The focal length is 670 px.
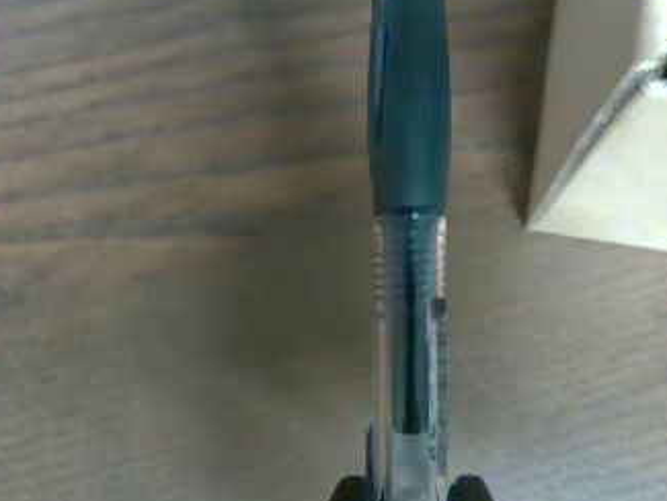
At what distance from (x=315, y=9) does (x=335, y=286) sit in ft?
0.290

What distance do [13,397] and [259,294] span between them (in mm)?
74

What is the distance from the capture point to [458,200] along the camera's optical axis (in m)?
0.195

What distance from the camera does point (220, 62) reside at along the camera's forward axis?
21.2 centimetres

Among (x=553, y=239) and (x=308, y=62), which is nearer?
(x=553, y=239)

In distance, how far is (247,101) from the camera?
0.685 feet

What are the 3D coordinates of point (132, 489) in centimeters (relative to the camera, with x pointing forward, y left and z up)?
(18.6, 5.4, -6.5)

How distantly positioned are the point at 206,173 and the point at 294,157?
2.7cm

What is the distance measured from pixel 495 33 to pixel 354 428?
0.127m

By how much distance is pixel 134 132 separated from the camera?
0.210 metres

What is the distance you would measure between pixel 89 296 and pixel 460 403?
110 millimetres

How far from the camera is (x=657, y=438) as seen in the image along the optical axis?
0.173m

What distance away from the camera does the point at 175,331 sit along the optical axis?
0.195 m

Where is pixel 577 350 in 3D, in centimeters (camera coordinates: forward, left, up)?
(18.1, -6.9, -2.8)

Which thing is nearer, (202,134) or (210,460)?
(210,460)

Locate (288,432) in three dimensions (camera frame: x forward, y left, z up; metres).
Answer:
(0.185, 0.012, -0.050)

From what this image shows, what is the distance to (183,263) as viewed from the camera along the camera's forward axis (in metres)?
0.199

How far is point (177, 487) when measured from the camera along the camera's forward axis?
0.185 m

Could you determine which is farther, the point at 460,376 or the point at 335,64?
the point at 335,64

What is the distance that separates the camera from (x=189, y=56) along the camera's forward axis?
0.702ft
